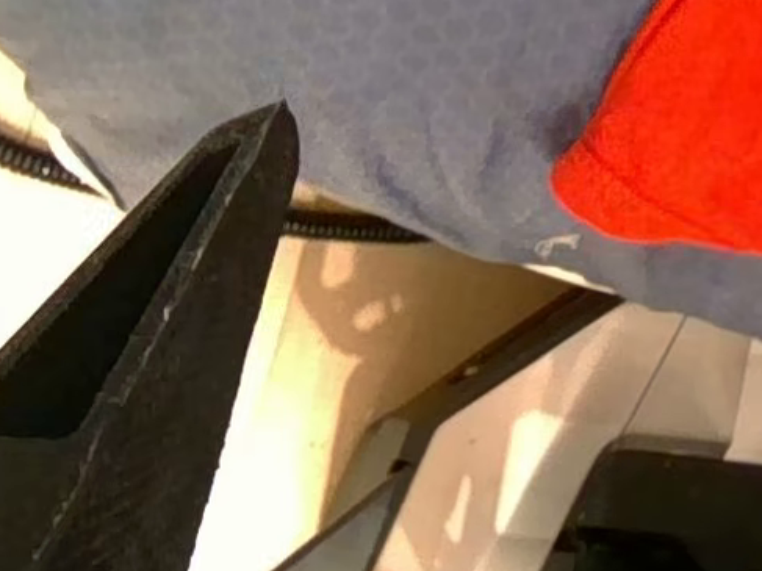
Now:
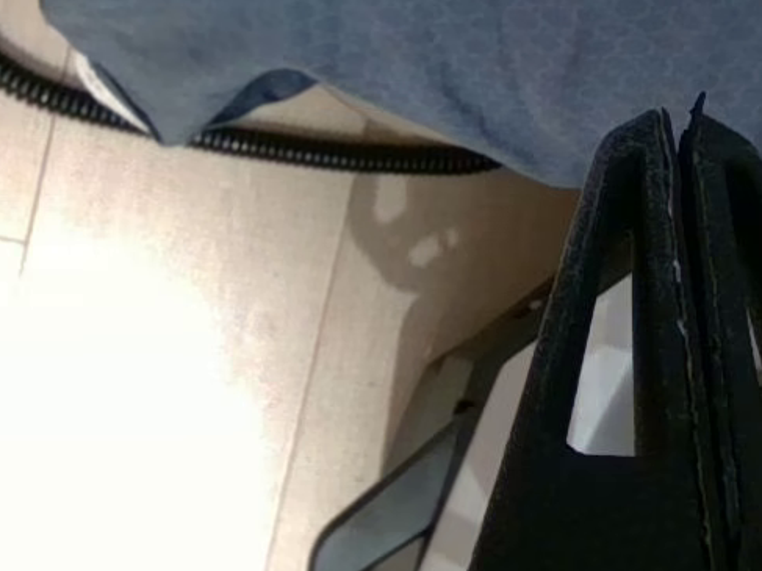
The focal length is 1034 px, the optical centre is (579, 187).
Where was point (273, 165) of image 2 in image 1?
hidden
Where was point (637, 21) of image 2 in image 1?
[544, 129]
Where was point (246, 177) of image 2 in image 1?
hidden
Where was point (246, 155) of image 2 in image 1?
hidden
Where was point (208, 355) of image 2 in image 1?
hidden
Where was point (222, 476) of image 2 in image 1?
hidden
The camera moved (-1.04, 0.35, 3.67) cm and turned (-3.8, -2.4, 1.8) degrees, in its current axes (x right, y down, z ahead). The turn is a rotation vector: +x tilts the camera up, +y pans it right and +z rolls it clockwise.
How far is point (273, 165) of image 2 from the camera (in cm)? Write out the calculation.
In image 1: hidden, so can't triangulate
Depth ≈ 67.1 cm
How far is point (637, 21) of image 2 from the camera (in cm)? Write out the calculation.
In image 1: (544, 129)
Lens distortion: small
With the camera's turn undone = (544, 129) rotated by (3.8, 2.4, -1.8) degrees = (584, 60)
Disparity in x = 584 - 637 = -53 px
Pixels from centre = 584 - 579 = 5 px
Depth = (focal length * move right - pixels from centre * move ahead) / disparity = (1034 * (-1.04) - 5 * 3.67) / (-53) = (-1075.36 - 18.35) / (-53) = -1093.71 / (-53) = 20.6 cm
